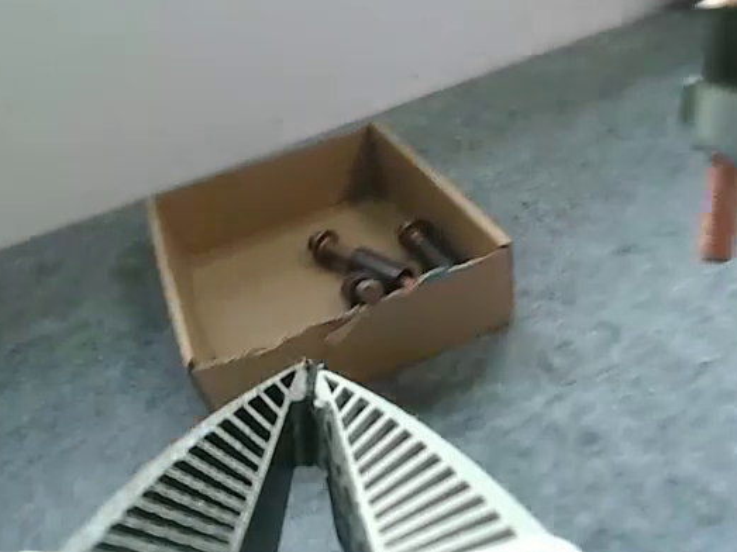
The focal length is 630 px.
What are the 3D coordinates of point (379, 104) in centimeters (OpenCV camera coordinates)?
(0.9, -13.8, 51.4)

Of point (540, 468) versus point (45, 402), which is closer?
point (540, 468)

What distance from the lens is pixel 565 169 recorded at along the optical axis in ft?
1.358

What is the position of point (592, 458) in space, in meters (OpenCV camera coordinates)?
(0.088, 0.072, 0.254)

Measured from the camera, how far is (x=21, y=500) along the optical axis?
285mm

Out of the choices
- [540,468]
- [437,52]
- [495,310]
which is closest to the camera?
[540,468]

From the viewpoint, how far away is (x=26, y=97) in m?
0.406

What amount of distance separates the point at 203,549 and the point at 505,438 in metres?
0.203

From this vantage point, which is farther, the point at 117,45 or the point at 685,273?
the point at 117,45

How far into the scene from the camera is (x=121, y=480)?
0.931 feet

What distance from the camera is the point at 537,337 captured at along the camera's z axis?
308 millimetres

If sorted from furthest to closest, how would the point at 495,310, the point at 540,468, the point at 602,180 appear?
1. the point at 602,180
2. the point at 495,310
3. the point at 540,468

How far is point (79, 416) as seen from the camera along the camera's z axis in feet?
1.047

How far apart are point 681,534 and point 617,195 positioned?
0.213 meters

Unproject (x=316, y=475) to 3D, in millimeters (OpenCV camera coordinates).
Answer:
(-22, 84, 268)

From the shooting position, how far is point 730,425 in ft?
0.836

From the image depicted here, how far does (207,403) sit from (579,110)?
1.124ft

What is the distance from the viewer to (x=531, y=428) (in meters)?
0.269

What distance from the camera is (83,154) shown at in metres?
0.439

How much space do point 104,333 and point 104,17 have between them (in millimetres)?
199

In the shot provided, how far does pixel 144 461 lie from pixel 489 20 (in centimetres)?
41.6

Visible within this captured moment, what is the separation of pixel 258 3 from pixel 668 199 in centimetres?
29.1

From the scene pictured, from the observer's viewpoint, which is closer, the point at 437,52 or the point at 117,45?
the point at 117,45
